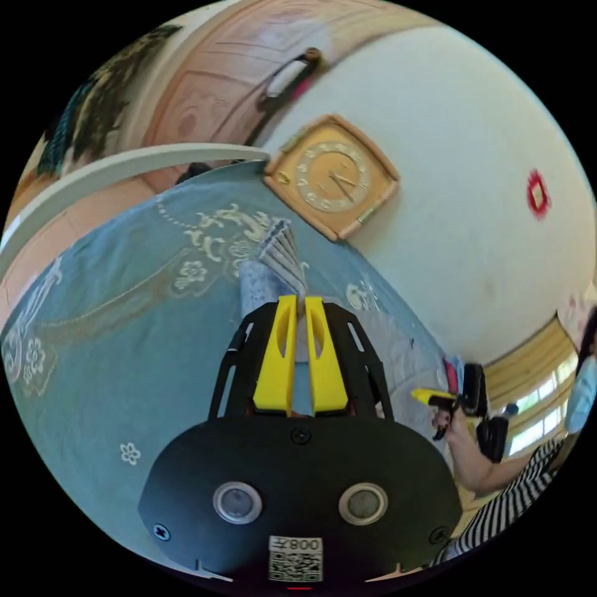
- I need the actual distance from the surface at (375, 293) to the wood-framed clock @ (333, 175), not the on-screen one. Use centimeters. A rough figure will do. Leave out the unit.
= 37
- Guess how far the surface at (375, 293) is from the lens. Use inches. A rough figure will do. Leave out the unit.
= 20
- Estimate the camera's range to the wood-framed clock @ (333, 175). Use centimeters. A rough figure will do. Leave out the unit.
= 41
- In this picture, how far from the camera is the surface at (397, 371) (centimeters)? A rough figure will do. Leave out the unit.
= 35
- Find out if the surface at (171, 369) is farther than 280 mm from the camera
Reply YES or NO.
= NO.
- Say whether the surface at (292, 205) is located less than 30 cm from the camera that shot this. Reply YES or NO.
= NO.
